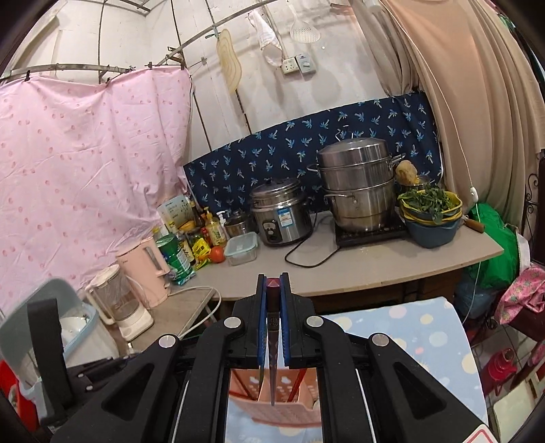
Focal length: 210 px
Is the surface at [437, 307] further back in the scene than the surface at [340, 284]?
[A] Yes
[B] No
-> B
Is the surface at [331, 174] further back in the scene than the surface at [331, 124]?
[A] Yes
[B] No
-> B
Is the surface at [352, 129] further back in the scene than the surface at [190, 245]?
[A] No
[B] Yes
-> A
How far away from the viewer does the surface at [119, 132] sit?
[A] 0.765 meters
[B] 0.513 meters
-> A
